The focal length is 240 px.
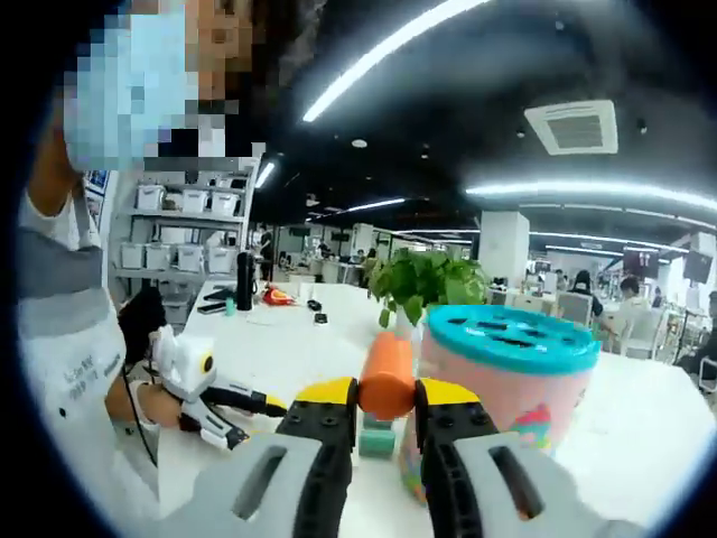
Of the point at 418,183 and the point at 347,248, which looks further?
the point at 347,248

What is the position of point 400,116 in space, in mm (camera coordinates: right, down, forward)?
(278, -1911, 2379)

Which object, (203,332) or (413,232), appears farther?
(413,232)

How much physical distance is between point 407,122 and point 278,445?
315.3cm

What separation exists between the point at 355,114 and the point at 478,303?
2.833m

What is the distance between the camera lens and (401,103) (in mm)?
2129

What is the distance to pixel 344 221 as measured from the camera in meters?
6.234

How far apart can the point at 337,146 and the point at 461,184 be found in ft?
7.898

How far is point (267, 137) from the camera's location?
114.73 inches

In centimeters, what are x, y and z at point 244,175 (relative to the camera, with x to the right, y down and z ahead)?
(-153.6, -113.9, 223.7)

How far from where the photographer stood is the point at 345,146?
3284 mm

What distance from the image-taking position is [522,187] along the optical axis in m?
3.371

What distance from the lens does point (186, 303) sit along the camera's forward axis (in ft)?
6.317

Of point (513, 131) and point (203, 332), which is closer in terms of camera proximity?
point (203, 332)

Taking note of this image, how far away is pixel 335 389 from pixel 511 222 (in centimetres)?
562.7

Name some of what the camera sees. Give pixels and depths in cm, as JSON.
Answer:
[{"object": "orange cylinder", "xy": [388, 373], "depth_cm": 10.2}, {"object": "teal block", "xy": [376, 438], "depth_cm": 24.6}, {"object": "pink bucket", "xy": [519, 400], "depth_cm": 12.8}]

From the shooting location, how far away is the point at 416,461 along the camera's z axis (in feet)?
0.605

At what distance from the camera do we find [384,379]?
0.329ft
